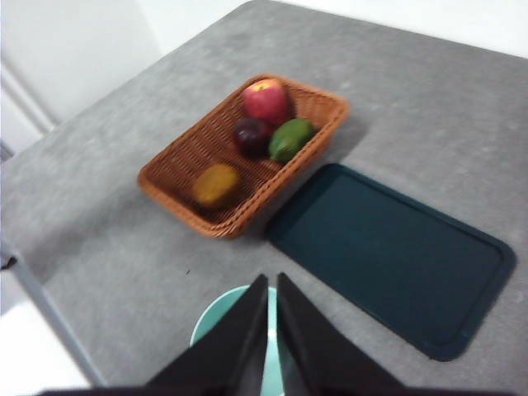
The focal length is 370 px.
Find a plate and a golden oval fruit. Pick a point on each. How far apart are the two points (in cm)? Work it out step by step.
Plate: pixel (392, 252), depth ~ 45.1 cm
Golden oval fruit: pixel (216, 184), depth ~ 50.8 cm
Gap in the image plane ~ 23.7 cm
Depth gap = 50.8 - 45.1 = 5.7 cm
Distance = sqrt(gap in the image plane**2 + depth gap**2) = sqrt(23.7**2 + 5.7**2) = 24.4 cm
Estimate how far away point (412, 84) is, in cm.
63.8
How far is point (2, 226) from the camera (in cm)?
62.0
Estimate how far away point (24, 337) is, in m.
0.487
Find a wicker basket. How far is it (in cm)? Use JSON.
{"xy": [177, 161], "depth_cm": 57.4}
